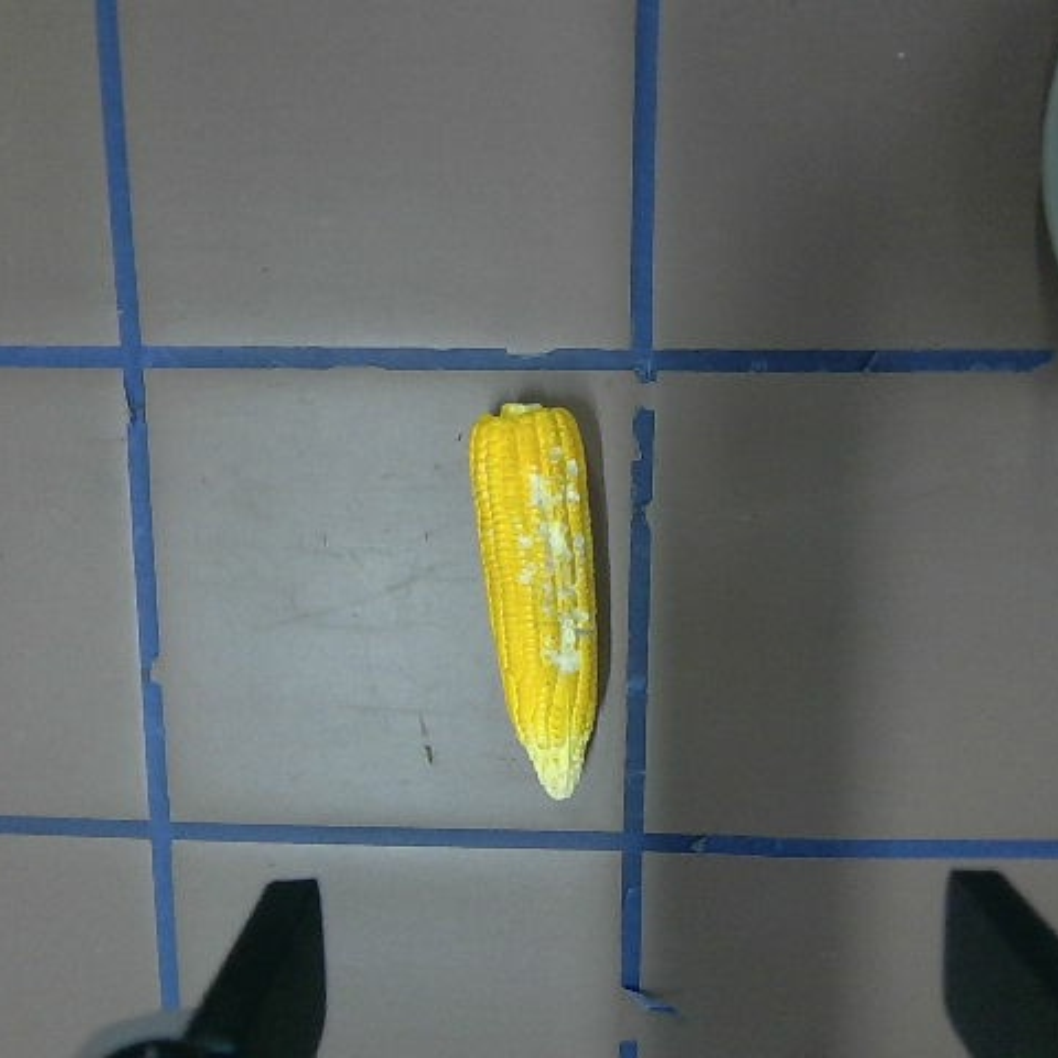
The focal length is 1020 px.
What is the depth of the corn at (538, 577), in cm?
49.1
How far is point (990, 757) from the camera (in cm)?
49.8
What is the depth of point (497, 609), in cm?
46.6
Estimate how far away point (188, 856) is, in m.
0.526
